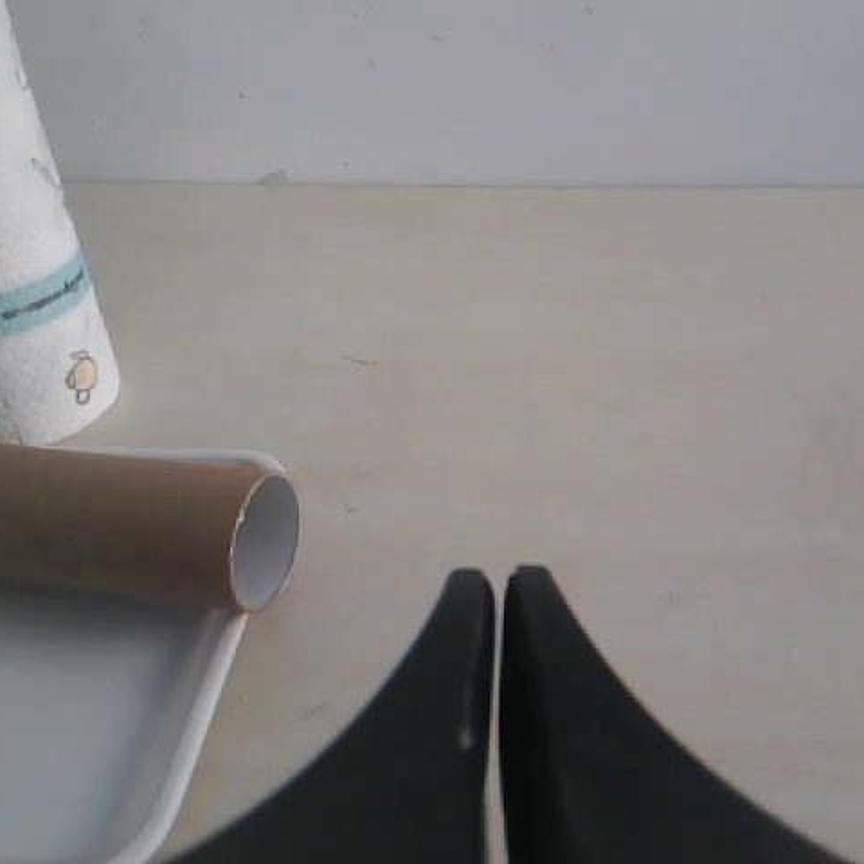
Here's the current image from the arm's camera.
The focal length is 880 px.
[request] How far is the tray at [60, 737] laterally from where the fingertips are? Roughly is fine. Don't use digits.
[reply] left: one hundred forty-six millimetres
[request] Would you say the empty cardboard tube at [85, 521] is less than 500 millimetres from the gripper's fingertips? (yes/no)
[reply] yes
[request] how far till the fingertips are even with the tray at [60, 737]
Roughly is fine. Don't use digits.
[reply] one hundred forty millimetres
